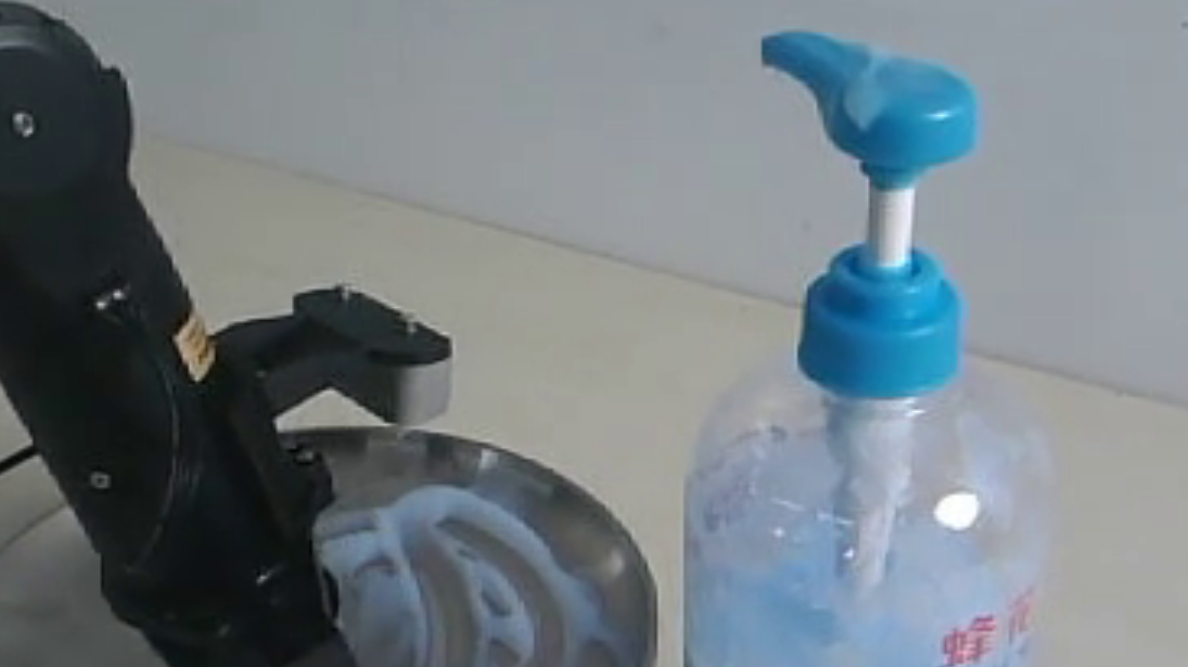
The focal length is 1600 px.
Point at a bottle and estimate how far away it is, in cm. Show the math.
Pixel: (870, 486)
Opposite edges: (689, 513), (1044, 563)
Size in the image = sqrt((1044 - 689)^2 + (563 - 513)^2) = 359 px
Real size: about 8.5 cm
Depth = focal length * real size / size in the image = 1600 * 8.5 / 359 = 37.9 cm
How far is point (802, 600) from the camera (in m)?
0.37
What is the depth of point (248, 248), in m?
0.87
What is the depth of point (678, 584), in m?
0.63
